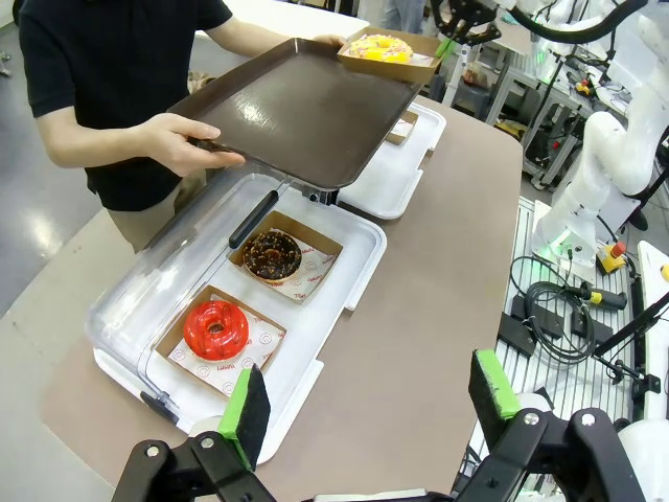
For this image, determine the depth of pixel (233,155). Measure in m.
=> 0.463 m
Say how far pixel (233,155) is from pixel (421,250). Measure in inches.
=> 15.4 in
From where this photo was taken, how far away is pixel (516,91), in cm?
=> 250.0 cm
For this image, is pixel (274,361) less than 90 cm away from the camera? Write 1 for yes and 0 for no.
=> 1
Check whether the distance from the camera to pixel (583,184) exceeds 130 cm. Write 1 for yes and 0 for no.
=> 0
